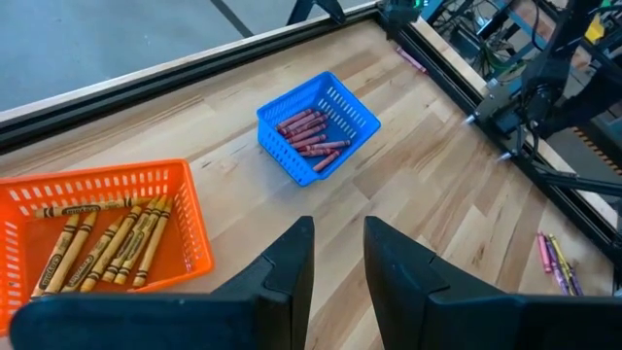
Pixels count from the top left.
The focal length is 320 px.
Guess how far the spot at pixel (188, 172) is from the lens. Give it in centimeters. around 29.8 cm
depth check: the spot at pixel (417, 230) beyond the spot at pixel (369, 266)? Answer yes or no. yes
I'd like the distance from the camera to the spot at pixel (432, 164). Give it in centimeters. around 55.1 cm
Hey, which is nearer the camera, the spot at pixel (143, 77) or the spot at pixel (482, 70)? the spot at pixel (143, 77)
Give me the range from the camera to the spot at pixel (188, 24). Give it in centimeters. around 165.6 cm
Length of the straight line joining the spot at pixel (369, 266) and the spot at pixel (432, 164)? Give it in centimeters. around 49.8 cm
